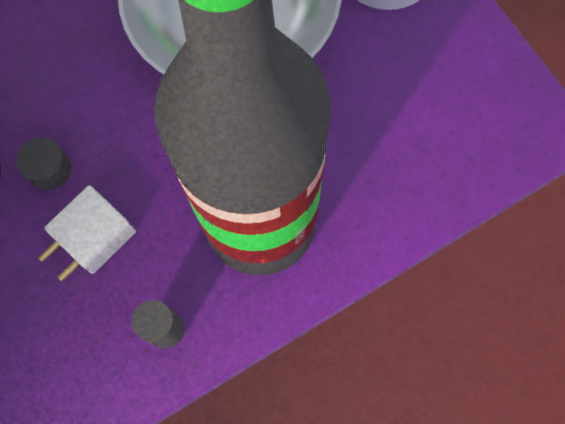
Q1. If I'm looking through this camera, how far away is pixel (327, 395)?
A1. About 46.1 inches from the camera.

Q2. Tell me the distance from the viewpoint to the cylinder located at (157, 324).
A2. The depth is 16.3 inches.

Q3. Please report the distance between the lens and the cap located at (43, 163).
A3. About 18.6 inches.

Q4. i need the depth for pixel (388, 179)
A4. Pixel (388, 179) sits about 19.2 inches away.

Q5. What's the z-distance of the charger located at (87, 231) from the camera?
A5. Somewhere near 17.8 inches.

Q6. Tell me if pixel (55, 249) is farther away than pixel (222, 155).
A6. Yes.

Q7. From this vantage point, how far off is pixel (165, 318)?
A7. It's 16.3 inches away.

